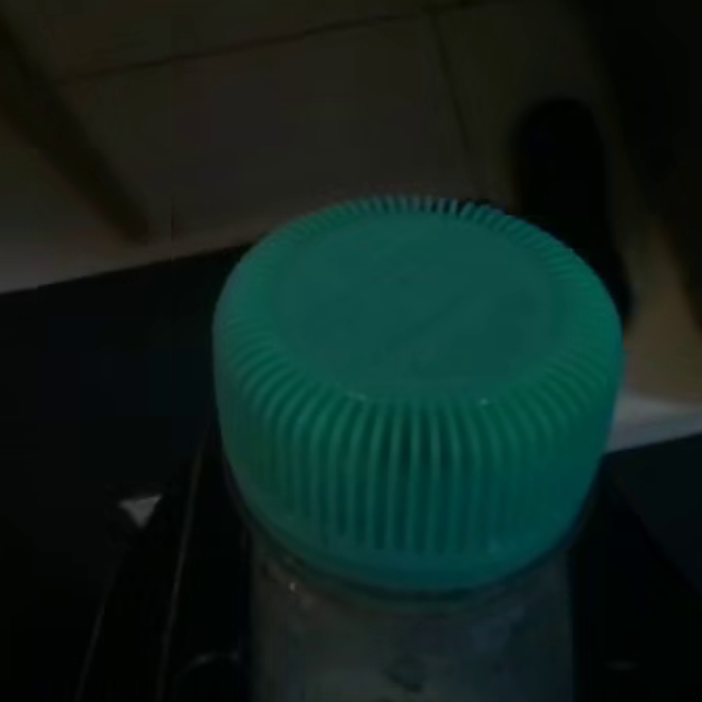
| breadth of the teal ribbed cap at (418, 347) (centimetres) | 3 |
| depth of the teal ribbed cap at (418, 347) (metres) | 0.06 |
